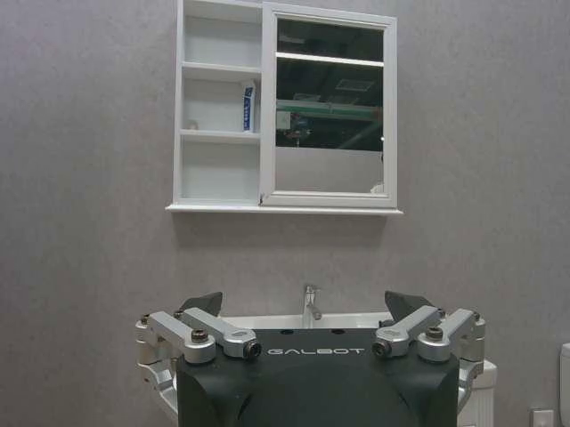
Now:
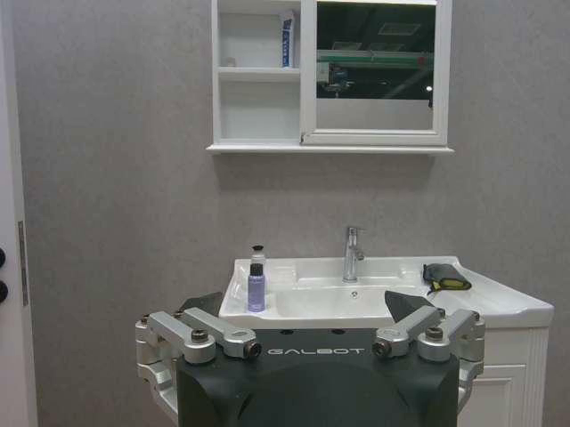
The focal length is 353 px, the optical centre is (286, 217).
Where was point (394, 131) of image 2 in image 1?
[348, 194]
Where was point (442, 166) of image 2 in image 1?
[393, 225]
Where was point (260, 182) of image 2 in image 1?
[219, 240]
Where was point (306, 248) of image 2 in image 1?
[265, 306]
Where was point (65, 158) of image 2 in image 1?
[13, 213]
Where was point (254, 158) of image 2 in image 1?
[213, 216]
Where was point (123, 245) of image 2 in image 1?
[71, 305]
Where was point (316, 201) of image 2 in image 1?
[275, 259]
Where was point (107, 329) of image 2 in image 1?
[45, 399]
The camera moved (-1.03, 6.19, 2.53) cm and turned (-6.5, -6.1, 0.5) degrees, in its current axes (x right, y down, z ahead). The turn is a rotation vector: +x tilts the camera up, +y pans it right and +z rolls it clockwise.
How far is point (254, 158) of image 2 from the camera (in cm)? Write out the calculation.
Match in image 1: (213, 216)
Lens distortion: small
Without the rotation = (213, 216) rotated by (6.5, 6.1, -0.5) degrees = (251, 177)
Disparity in y = 177 - 158 = 19 px
Pixels from centre = 177 - 217 = -40 px
Depth = (focal length · move down - pixels from centre · move ahead) / disparity = (353 · 6.19 - (-40) · 2.53) / 19 = (2185.07 - (-101.2)) / 19 = 2286.27 / 19 = 120.3 cm
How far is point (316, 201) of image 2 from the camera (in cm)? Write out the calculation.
Match in image 1: (275, 259)
Lens distortion: small
Without the rotation = (275, 259) rotated by (6.5, 6.1, -0.5) degrees = (313, 219)
Disparity in y = 219 - 201 = 18 px
Pixels from centre = 219 - 217 = 2 px
Depth = (focal length · move down - pixels from centre · move ahead) / disparity = (353 · 6.19 - 2 · 2.53) / 18 = (2185.07 - 5.06) / 18 = 2180.01 / 18 = 121.1 cm
